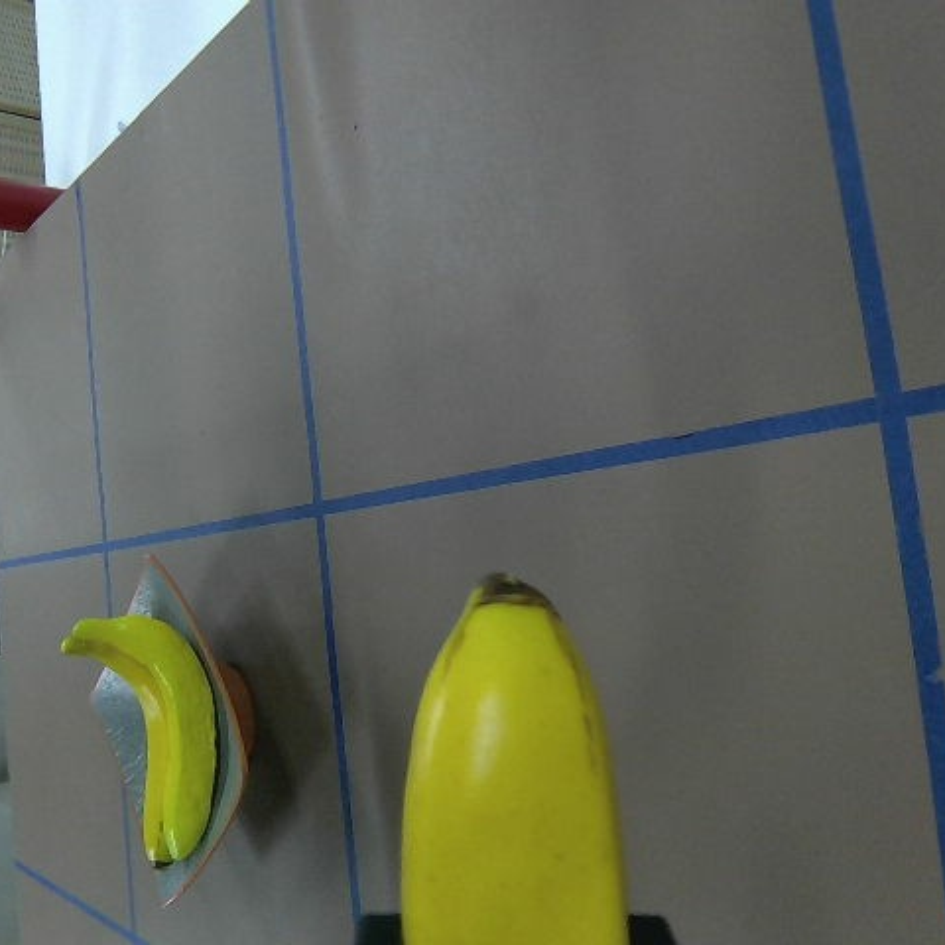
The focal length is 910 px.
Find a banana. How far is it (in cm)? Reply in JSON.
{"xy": [508, 816], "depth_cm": 13.7}
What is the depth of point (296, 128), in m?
0.66
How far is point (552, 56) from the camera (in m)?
0.48
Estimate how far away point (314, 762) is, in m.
0.67
